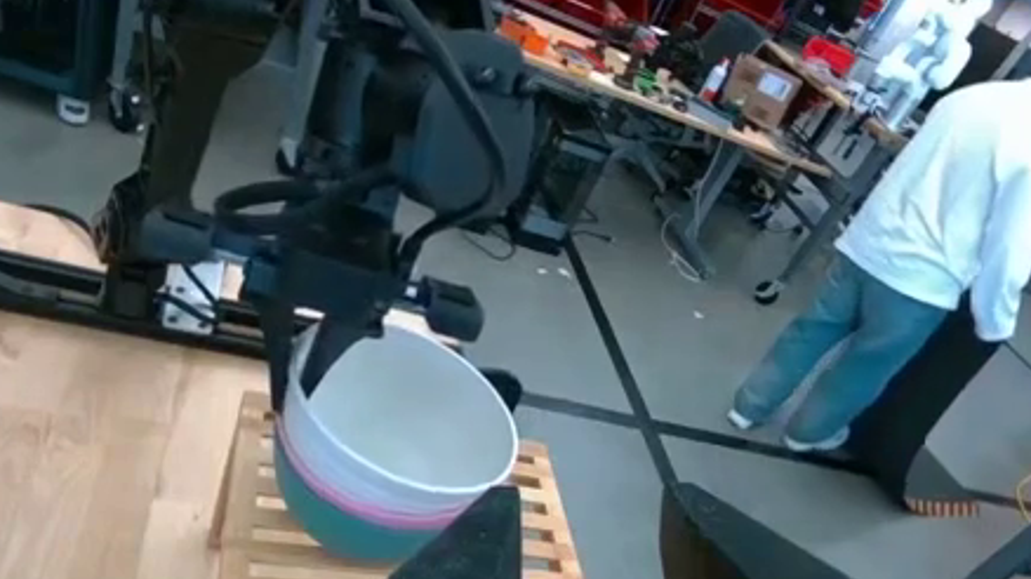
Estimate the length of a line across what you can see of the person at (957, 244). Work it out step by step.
Real size ≈ 50.8 cm
Edges: (874, 188), (1022, 288)
Apparent size = √((1022 − 874)² + (288 − 188)²) = 179 px
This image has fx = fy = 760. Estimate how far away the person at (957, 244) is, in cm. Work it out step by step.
Depth = focal length × real size ÷ apparent size = 760 × 50.8 ÷ 179 = 215.7 cm
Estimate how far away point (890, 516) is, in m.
2.877
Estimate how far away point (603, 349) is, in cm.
298.8
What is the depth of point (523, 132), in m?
0.341
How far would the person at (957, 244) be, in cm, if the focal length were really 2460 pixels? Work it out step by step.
Depth = focal length × real size ÷ apparent size = 2460 × 50.8 ÷ 179 = 698.1 cm
